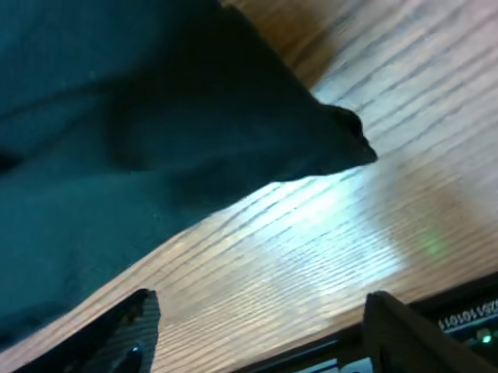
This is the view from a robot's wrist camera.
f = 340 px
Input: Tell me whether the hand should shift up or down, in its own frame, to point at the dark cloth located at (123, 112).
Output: up
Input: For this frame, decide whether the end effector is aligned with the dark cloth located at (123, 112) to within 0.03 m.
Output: No
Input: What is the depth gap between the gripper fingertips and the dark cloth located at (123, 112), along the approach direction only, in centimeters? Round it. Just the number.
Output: 8
